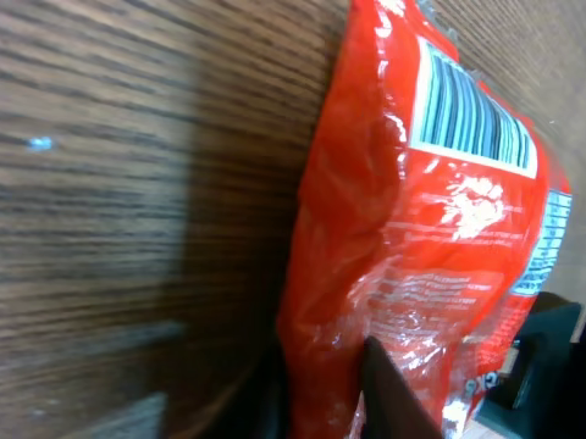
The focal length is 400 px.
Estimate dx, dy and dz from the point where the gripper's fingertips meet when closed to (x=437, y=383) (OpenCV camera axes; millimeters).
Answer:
(34, 12, 13)

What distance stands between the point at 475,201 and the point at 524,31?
0.110 metres

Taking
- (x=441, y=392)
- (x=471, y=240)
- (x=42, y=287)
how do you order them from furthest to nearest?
1. (x=441, y=392)
2. (x=471, y=240)
3. (x=42, y=287)

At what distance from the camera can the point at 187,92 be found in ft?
0.241

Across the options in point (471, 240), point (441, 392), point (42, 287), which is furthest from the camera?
point (441, 392)

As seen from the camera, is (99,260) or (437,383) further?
(437,383)

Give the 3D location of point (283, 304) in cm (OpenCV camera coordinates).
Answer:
(-0.2, 1.8, 8.5)

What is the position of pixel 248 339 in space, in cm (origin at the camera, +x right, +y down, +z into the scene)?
(-1.1, 3.0, 10.0)

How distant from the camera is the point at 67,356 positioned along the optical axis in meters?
0.073

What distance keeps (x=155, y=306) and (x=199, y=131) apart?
0.118 feet

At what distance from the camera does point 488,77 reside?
14.1cm

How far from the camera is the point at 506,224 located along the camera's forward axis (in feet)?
0.307

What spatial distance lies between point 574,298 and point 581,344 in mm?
270

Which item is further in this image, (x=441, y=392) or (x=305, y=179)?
(x=441, y=392)

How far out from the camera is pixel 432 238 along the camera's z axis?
8.3 cm

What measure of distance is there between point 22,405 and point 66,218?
1.32 inches

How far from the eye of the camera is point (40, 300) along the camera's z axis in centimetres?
6.8

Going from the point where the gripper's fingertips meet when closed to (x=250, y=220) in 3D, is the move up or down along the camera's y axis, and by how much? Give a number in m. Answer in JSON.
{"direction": "up", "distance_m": 0.034}

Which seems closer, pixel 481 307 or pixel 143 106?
pixel 143 106

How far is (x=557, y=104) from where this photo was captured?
19.5 centimetres

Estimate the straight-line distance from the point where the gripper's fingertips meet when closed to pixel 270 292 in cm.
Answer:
2.1

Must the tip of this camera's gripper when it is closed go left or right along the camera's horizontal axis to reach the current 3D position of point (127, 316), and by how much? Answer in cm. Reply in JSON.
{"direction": "left", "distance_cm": 3.8}

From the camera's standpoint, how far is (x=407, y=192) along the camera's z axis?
76 mm

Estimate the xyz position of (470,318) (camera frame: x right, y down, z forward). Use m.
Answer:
(0.049, 0.028, 0.106)

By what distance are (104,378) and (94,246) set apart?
0.027 meters

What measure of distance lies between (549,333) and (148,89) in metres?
0.162

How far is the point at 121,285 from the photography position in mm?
76
